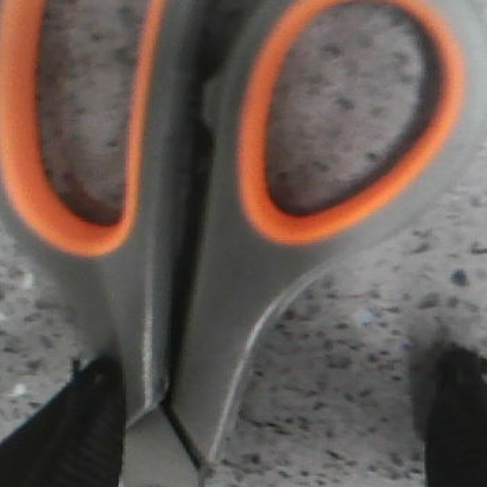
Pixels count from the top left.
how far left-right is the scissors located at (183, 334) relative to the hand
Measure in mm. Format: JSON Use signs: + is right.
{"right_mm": -17}
